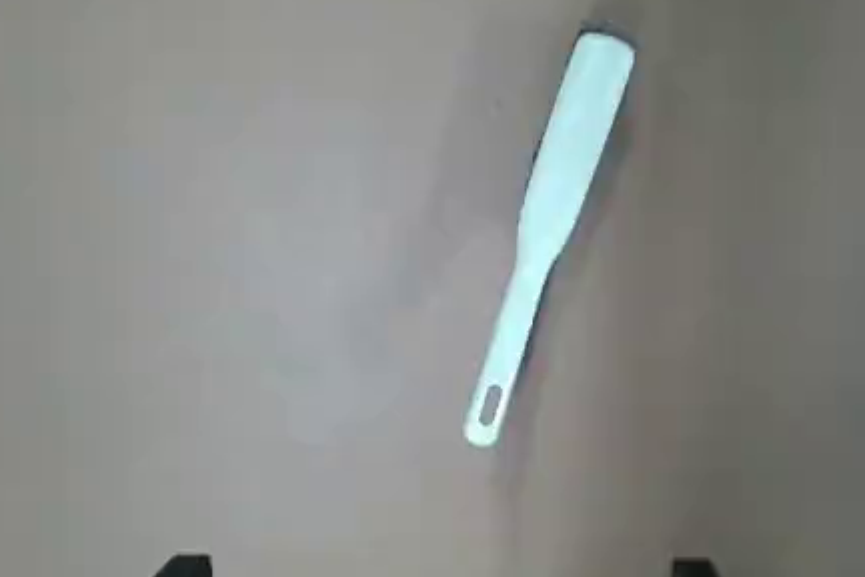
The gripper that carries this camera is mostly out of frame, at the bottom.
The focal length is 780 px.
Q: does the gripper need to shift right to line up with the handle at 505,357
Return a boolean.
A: true
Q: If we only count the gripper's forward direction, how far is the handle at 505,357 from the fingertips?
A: 365 millimeters along the approach axis.
